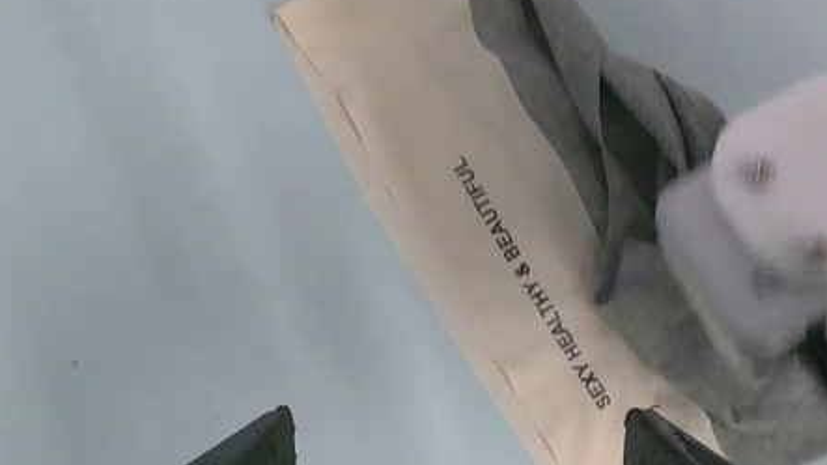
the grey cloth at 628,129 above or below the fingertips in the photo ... above
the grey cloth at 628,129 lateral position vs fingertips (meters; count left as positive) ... -0.08
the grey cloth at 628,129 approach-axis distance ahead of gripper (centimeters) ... 20
